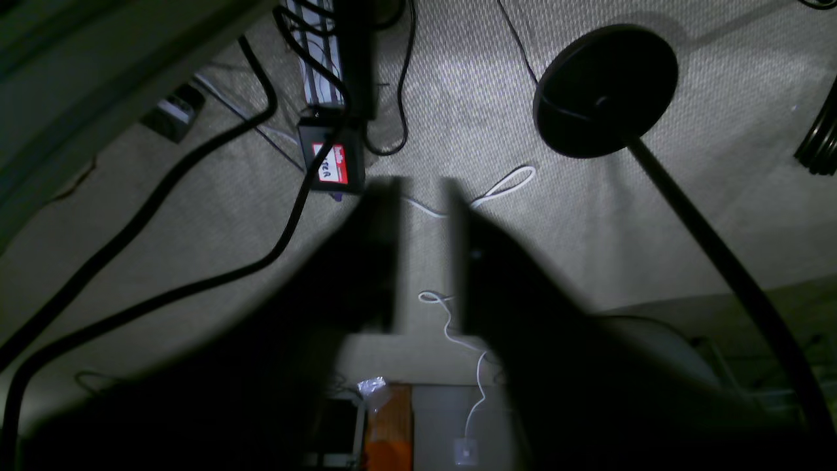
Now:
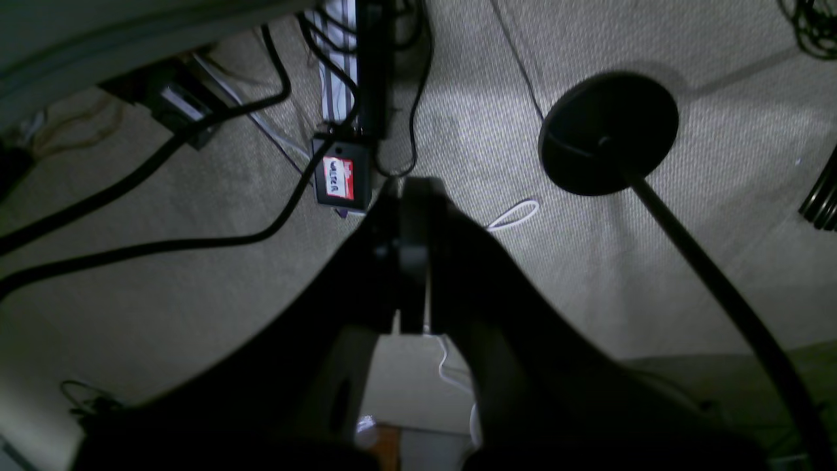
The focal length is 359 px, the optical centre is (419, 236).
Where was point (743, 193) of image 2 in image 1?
[739, 143]
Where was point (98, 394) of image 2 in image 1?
[114, 382]
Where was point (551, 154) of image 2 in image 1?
[547, 119]
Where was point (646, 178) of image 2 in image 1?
[643, 136]
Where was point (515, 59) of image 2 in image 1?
[506, 21]
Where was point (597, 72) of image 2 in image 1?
[593, 28]
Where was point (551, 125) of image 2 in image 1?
[546, 90]
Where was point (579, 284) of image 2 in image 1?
[576, 243]
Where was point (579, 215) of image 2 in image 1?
[576, 176]
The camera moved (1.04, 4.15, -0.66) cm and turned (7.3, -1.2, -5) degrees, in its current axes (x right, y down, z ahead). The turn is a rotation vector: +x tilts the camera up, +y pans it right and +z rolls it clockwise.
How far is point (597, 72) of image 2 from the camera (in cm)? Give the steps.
Match in image 1: (593, 28)
Lens distortion: small
Without the rotation = (593, 28) rotated by (-7.3, 1.2, 5) degrees = (606, 98)
Shift in y = 98 − 72 = 26 px
Pixels from centre = 98 − 236 = -138 px
Depth = (focal length × move down − pixels from centre × move ahead) / shift = (359 × 4.15 − (-138) × (-0.66)) / 26 = (1489.85 − 91.08) / 26 = 1398.77 / 26 = 53.8 cm
